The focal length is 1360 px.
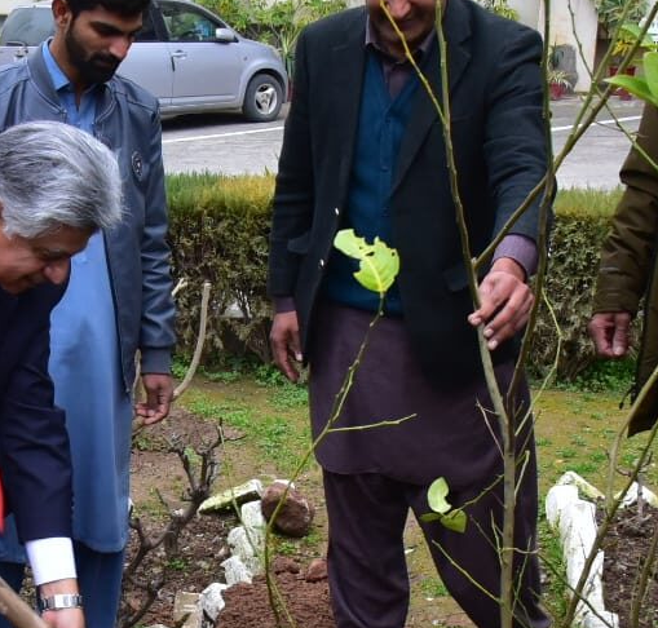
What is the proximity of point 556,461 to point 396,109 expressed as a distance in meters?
2.75

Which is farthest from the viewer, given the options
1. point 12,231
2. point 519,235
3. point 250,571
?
point 250,571

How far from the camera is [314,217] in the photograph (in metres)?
3.50

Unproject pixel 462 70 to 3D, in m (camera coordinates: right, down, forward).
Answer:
(0.32, -0.59, 3.35)

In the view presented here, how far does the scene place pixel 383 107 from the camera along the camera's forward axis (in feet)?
11.2

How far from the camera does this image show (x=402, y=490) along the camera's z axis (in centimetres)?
358

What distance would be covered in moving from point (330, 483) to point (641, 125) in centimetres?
120

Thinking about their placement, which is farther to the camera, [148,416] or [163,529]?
[163,529]

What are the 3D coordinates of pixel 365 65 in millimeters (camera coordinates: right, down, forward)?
(88, -613, 3415)

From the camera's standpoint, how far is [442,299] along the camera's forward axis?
3357mm

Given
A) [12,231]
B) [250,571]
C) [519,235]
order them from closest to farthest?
[12,231] → [519,235] → [250,571]

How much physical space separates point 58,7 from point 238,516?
227 centimetres

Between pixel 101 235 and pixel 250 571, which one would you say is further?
pixel 250 571

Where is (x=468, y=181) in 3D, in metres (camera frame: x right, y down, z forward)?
(0.35, -0.33, 3.42)

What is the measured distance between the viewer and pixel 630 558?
4593 mm

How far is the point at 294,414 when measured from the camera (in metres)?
6.36

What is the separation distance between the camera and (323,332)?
140 inches

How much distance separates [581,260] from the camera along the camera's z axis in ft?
22.7

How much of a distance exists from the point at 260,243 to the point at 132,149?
3.52 m

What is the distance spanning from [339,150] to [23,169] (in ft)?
3.77

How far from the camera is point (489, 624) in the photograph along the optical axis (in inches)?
142

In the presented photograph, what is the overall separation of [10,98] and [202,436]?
9.18 ft
